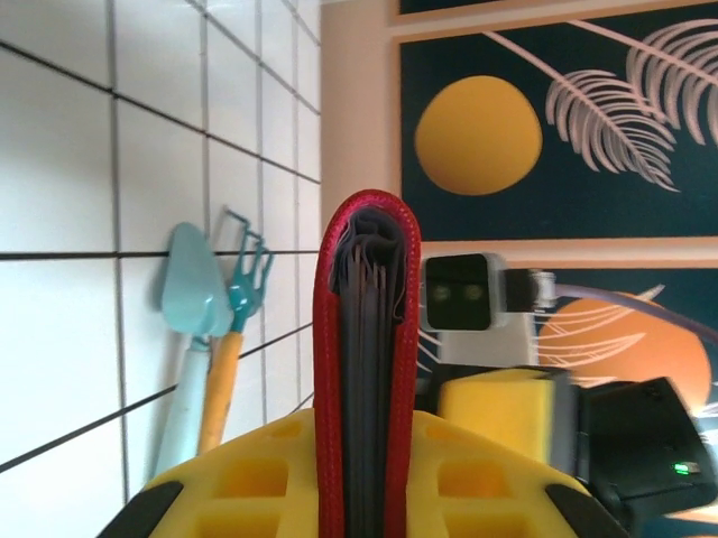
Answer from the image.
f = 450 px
**Question:** What's the depth of the grey layers near (368, 325) in this frame? Answer in a sentence.
**Answer:** It's 68mm away.

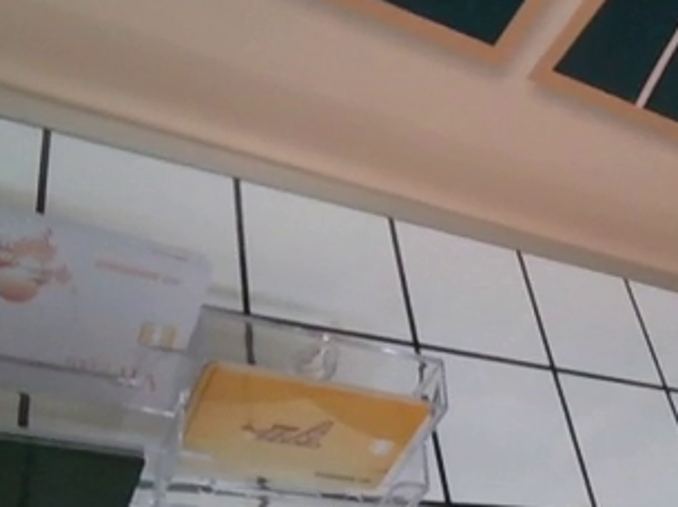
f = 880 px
**Question:** What's the depth of the point at (455, 366) in this frame? Answer in a sentence.
**Answer:** It's 500mm away.

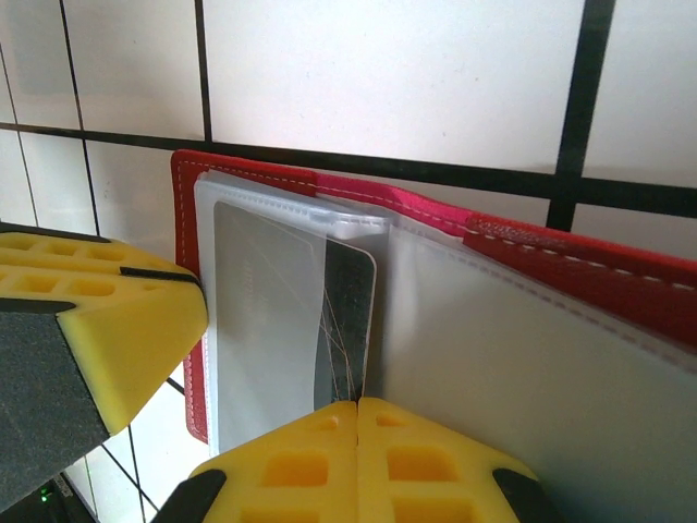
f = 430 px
**Question:** What's the depth of the credit card near (349, 316) in this frame? Answer in a sentence.
**Answer:** It's 88mm away.

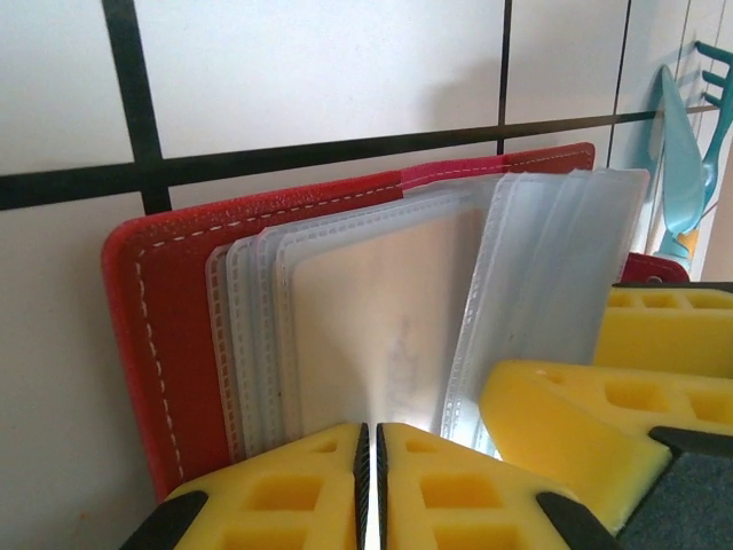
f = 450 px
**Question:** What's the depth of the card holder near (172, 344) in this frame? Answer in a sentence.
**Answer:** It's 63mm away.

